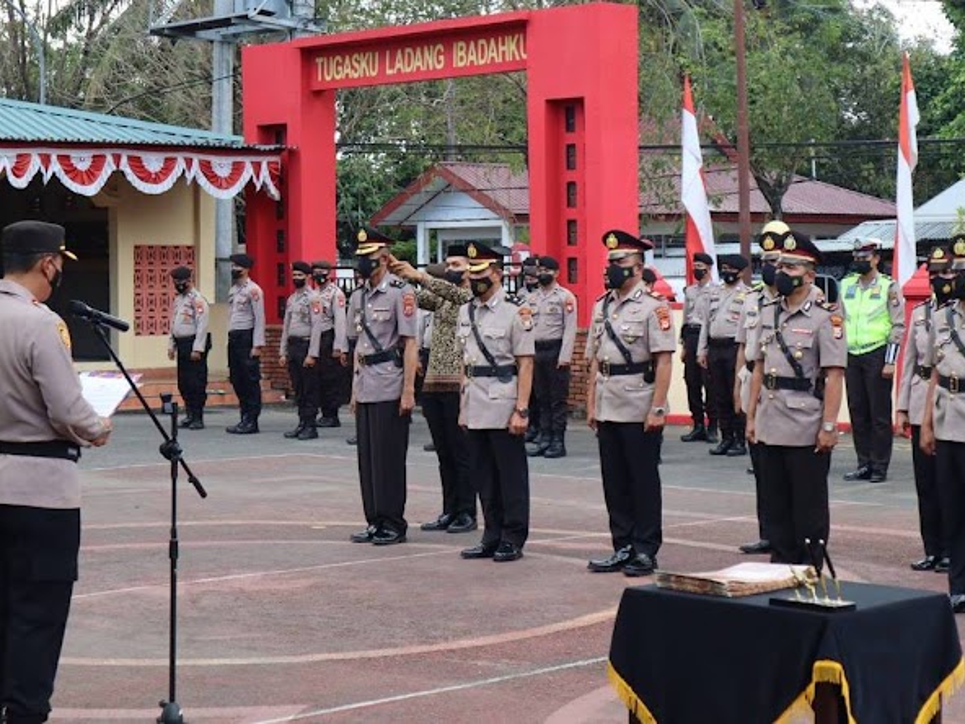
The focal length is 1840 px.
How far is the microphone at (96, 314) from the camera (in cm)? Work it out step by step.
Opposite edges: (69, 304), (128, 331)
Actual span parallel to the image plane ≈ 24.8 cm
Apparent span = √((128 - 69)² + (331 - 304)²) = 65 px
Distance = focal length · actual span / apparent span = 1840 · 24.8 / 65 = 702.0 cm
